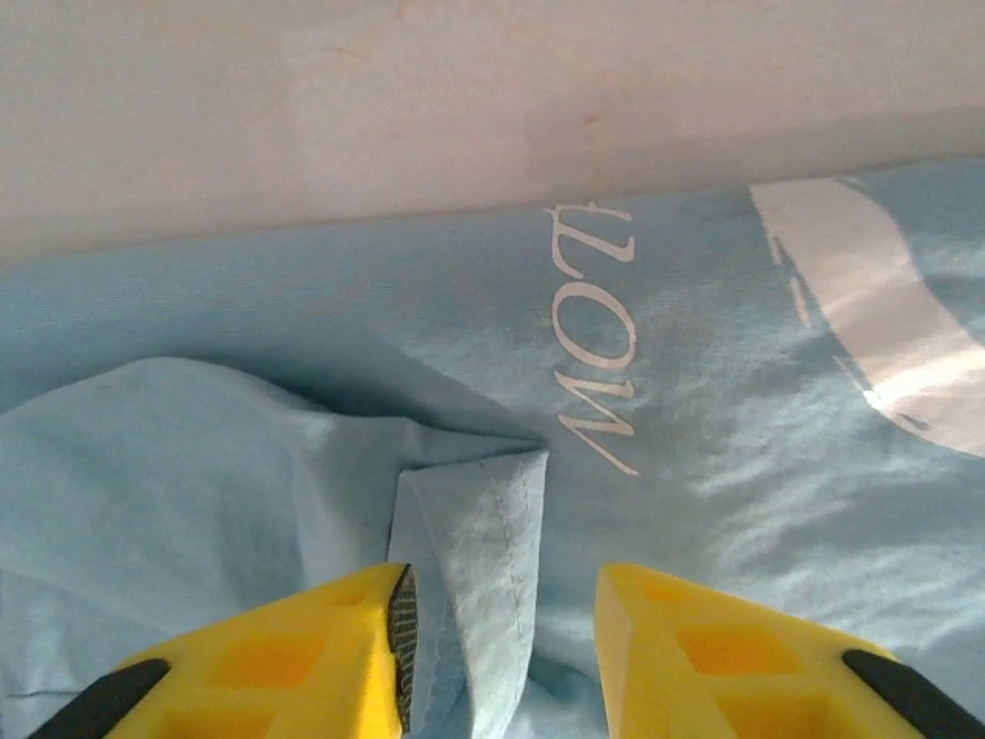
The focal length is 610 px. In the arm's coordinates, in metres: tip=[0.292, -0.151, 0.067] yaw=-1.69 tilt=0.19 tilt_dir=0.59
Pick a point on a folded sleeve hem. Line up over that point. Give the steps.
Folded sleeve hem: at (480, 538)
Where the gripper would land: (518, 512)
Error right in the picture ≈ -0.007 m
Error up in the picture ≈ -0.003 m
Picture right, in the arm's axes = (cos(yaw), sin(yaw)) = (cos(-1.69), sin(-1.69)) = (-0.119, -0.993)
Picture up, in the arm's axes = (-sin(yaw), cos(yaw)) = (0.993, -0.119)
Move = error right × picture right + error up × picture up = -0.007 × (-0.119, -0.993) + (-0.003) × (0.993, -0.119) = (-0.002, 0.007) m
New position = tip + move = (0.292, -0.151) + (-0.002, 0.007) = (0.290, -0.144) m
Length of the move = √((-0.002)² + 0.007²) = 0.007 m
Lined up before moving (within 0.02 m)? 0.007 < 0.02, so yes
